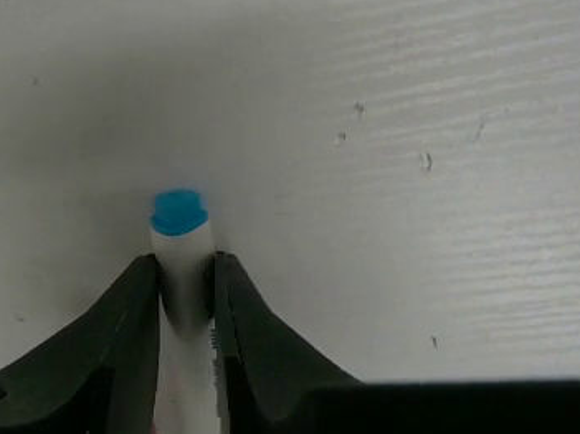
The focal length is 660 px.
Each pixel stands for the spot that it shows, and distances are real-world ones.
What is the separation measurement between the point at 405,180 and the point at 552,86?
35mm

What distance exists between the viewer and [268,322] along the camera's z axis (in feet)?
0.33

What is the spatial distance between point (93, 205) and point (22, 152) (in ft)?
0.07

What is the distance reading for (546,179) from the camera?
5.81 inches

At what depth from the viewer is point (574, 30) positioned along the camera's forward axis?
136mm

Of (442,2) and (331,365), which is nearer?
(331,365)

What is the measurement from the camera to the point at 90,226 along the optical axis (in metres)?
0.15

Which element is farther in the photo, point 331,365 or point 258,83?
point 258,83

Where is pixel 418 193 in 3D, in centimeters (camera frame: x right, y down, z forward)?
(2.8, -0.5, 14.8)

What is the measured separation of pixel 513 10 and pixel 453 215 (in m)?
0.04

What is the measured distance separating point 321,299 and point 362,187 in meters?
0.03

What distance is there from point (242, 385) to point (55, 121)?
0.09 meters

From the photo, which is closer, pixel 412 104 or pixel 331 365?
pixel 331 365

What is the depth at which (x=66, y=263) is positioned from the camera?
0.498ft

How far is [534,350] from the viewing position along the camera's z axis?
16.4 cm

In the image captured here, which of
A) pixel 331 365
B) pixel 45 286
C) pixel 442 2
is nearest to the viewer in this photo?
pixel 331 365

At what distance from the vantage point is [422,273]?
156 millimetres

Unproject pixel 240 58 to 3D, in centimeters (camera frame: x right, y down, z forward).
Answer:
(-1.1, -3.3, 13.6)

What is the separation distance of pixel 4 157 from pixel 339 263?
0.265ft

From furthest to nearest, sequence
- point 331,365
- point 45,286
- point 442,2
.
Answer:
point 45,286 > point 442,2 > point 331,365

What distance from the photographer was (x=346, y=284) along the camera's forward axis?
15.6cm

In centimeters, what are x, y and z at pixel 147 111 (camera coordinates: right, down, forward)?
(-3.1, -2.3, 13.9)

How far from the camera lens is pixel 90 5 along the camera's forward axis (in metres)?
0.13
